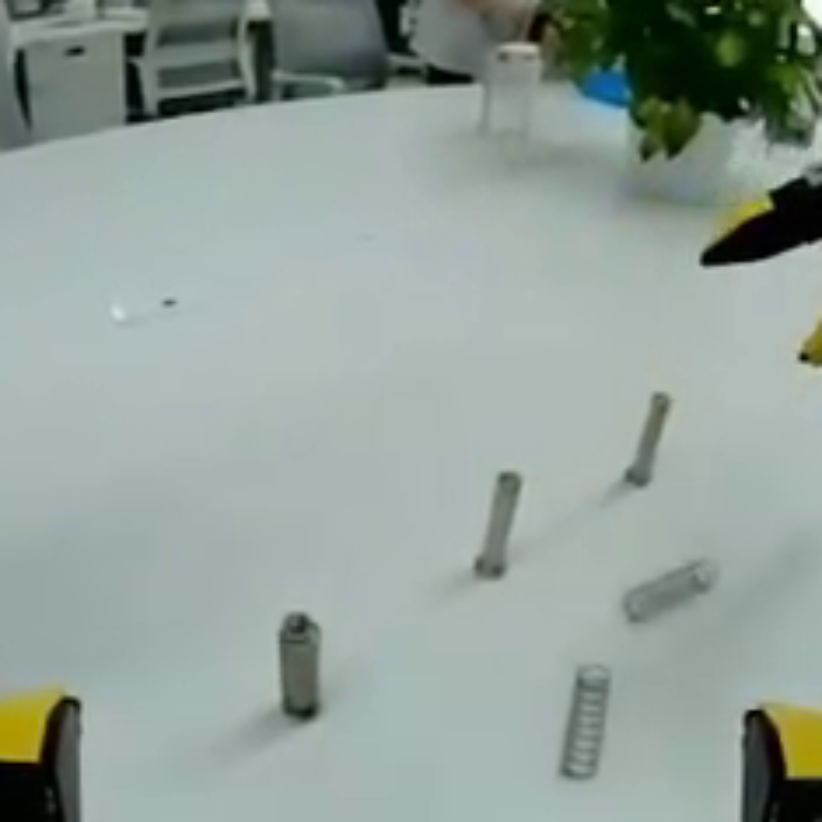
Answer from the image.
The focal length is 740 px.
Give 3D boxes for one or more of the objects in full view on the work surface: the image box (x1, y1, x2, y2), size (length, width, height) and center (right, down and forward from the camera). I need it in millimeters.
1. metal cylinder: [280, 612, 322, 721], [15, 9, 55], [-42, 101, 269] mm

